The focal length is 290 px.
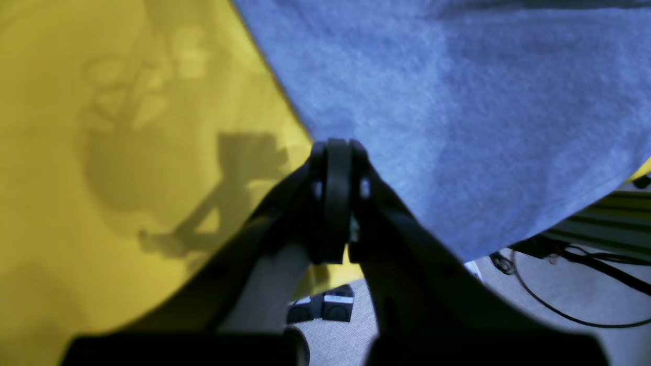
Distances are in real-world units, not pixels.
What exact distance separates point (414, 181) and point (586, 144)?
0.154m

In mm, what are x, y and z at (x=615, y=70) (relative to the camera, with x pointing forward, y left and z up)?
(234, -249, 97)

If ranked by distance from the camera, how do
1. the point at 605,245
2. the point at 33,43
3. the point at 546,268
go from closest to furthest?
the point at 33,43 → the point at 605,245 → the point at 546,268

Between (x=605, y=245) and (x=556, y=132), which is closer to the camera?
(x=556, y=132)

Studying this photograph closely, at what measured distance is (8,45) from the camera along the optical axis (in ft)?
0.646

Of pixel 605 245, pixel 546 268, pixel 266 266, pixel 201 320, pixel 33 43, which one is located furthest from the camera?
pixel 546 268

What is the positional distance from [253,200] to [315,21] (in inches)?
5.49

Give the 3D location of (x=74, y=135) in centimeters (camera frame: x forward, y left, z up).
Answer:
(20.3, 17.7, 3.4)

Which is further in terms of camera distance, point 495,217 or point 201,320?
point 495,217

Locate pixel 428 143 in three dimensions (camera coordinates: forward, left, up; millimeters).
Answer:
(222, -81, 31)

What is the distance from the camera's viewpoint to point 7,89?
19.8 cm

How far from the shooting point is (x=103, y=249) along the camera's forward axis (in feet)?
0.675

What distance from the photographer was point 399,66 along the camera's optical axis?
218mm

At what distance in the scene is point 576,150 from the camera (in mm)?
232

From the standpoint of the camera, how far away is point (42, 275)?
202 mm

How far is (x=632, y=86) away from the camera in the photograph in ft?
0.776

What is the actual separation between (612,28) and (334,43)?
0.241 metres

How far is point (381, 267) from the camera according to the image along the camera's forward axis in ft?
0.283

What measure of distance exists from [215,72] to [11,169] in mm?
156

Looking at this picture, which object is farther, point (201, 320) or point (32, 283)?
point (32, 283)

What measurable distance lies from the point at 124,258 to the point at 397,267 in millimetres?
213

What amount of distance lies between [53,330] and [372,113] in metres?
0.281

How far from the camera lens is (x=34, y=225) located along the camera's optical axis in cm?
20.1
